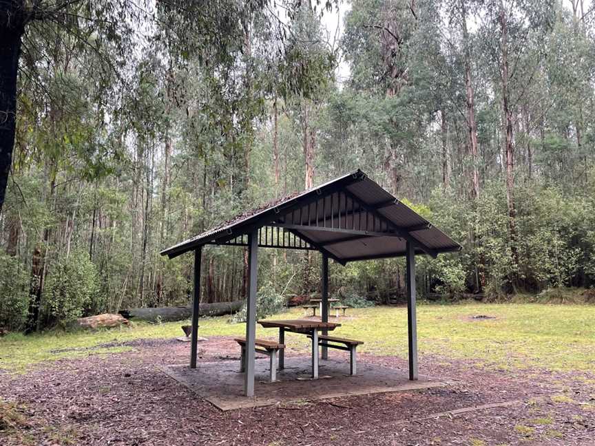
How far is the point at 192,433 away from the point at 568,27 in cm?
2756

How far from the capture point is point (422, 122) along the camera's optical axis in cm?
2525

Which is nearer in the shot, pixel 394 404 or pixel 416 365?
pixel 394 404

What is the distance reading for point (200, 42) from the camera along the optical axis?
17.5ft

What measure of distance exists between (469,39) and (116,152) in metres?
20.5

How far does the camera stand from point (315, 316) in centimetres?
1555

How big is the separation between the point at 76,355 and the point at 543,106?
2622cm

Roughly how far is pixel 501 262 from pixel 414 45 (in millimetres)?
11986

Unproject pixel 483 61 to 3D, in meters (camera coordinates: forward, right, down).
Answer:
(21.16, 8.92, -7.76)

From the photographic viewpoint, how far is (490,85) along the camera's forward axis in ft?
81.2

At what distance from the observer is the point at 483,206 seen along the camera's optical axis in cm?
1931

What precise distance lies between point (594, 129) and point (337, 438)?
24.4 m

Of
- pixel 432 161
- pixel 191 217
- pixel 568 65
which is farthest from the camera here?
pixel 432 161

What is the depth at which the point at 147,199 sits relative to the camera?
16203mm

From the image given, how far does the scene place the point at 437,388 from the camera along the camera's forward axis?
5.69 metres

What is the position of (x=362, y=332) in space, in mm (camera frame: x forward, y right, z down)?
(11977, 1770, 2968)

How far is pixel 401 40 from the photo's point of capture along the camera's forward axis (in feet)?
80.8

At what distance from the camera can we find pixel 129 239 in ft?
61.6

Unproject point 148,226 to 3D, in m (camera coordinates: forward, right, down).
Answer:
(16.64, -5.63, 0.14)

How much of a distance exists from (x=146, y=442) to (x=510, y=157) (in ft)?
63.0

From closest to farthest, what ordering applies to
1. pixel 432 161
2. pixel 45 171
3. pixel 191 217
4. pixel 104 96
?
1. pixel 104 96
2. pixel 45 171
3. pixel 191 217
4. pixel 432 161

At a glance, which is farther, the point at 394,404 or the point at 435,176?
the point at 435,176
